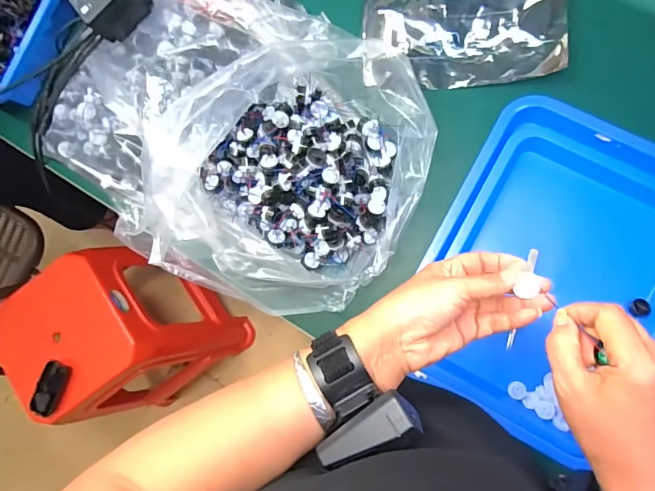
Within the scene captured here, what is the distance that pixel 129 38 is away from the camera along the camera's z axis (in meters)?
0.618

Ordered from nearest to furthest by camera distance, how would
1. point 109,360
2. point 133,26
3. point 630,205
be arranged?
point 630,205 → point 133,26 → point 109,360

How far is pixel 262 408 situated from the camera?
0.987ft

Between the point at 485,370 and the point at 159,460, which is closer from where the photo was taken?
the point at 159,460

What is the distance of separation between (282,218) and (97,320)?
64.6 centimetres

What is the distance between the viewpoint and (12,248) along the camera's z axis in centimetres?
117.7

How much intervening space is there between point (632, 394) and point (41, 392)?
1.071m

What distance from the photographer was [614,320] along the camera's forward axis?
28.1cm

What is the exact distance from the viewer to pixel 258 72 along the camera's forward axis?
480 mm

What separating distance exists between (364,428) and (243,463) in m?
0.082

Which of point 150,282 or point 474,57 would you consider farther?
point 150,282

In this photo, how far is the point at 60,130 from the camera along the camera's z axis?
0.650 meters

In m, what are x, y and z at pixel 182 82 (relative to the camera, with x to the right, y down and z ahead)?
(-0.179, -0.204, 0.573)

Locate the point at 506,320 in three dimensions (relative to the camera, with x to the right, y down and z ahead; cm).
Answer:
(14.6, 6.1, 34.8)

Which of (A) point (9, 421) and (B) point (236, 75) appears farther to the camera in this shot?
(A) point (9, 421)

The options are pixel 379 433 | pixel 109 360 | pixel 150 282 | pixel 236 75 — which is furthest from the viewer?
pixel 150 282

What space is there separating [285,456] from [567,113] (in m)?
0.502

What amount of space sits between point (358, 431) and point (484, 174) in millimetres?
371

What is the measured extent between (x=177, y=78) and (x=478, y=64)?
0.386m

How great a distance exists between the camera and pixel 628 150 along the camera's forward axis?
1.695ft

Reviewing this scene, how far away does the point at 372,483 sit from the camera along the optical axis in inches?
10.07

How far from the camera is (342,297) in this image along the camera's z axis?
554 mm

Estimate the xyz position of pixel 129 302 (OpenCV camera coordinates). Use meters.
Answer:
(-0.435, 0.129, 1.011)
